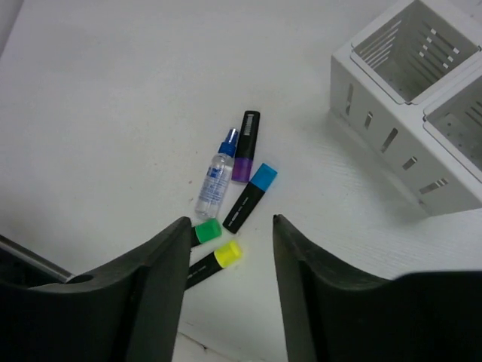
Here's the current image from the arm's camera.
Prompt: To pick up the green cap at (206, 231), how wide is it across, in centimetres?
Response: About 2.6 centimetres, judging by the image.

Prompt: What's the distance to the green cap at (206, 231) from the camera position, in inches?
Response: Roughly 16.1 inches from the viewpoint.

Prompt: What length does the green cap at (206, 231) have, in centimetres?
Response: 3.7 centimetres, roughly.

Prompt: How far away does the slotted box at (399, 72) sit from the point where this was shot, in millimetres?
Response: Approximately 353 millimetres.

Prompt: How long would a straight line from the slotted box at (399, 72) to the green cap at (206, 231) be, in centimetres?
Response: Looks like 31.5 centimetres.

